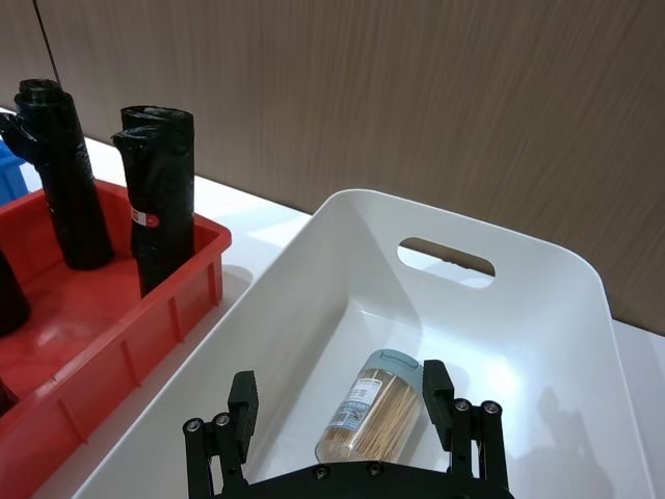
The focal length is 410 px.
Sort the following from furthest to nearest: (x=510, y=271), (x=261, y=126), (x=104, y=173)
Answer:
1. (x=104, y=173)
2. (x=261, y=126)
3. (x=510, y=271)

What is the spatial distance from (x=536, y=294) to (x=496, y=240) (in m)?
0.051

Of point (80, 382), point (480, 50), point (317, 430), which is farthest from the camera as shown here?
point (480, 50)

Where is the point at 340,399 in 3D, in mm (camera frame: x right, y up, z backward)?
(7, -111, -303)

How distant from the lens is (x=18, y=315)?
314 millimetres

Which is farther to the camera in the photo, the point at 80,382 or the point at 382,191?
the point at 382,191

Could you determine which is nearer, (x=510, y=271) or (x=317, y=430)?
(x=317, y=430)

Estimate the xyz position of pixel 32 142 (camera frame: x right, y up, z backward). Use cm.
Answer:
(-22.1, 8.0, -30.1)

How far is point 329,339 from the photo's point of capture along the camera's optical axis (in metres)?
0.345

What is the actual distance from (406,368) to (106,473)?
18.4 cm

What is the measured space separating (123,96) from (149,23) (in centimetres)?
11.1

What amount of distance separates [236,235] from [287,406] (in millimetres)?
215

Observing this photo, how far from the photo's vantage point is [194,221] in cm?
33.8

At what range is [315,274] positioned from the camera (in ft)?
1.017

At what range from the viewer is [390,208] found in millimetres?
316

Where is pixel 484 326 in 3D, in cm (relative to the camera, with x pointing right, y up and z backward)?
(12.5, -6.3, -33.2)

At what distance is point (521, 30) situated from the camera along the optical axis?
0.307 m

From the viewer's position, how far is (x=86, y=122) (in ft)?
1.867

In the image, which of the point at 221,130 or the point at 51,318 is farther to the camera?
the point at 221,130

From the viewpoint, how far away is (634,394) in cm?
33.6

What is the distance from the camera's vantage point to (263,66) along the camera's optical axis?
16.40 inches

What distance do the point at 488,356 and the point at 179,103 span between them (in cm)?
43.5

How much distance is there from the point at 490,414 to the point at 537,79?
0.929ft
